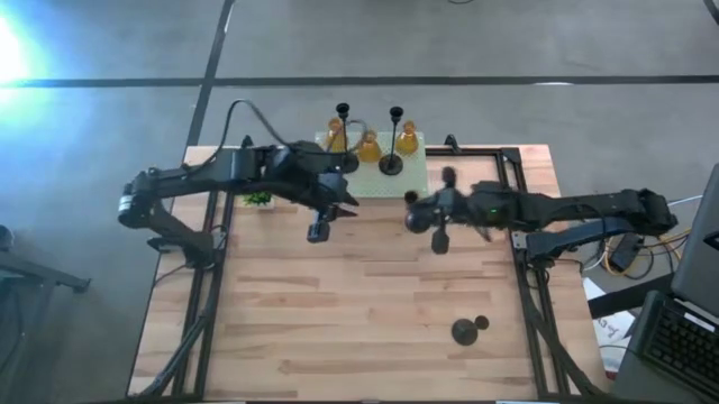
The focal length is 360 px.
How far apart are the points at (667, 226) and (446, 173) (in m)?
0.438
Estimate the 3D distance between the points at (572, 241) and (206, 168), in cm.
80.9
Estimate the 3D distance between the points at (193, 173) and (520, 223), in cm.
61.5
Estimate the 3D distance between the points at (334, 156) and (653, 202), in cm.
63.8
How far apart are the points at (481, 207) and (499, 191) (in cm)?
4.4
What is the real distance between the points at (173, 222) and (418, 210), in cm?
54.3
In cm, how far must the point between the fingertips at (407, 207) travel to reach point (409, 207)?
1.0
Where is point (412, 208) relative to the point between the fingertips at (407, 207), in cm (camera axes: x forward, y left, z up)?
-1.5, -1.1, -0.2
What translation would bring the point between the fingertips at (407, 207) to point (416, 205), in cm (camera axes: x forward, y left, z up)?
-1.2, -1.9, 0.3
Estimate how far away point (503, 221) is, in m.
0.737
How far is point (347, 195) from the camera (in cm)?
74.6
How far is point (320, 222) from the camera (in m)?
0.677
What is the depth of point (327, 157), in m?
0.732
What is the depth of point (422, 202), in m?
0.804
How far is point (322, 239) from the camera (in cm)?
67.1
